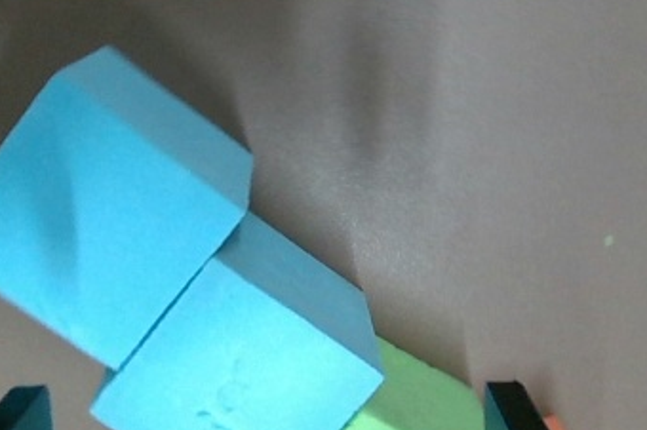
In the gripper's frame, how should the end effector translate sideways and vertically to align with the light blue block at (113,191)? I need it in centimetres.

In the gripper frame, pointing the fingers straight at the light blue block at (113,191) calls for a shift of 4.1 centimetres left and 4.0 centimetres up.

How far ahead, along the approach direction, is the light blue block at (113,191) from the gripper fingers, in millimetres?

In the gripper's forward direction, the gap from the tips to the light blue block at (113,191) measures 30 millimetres.

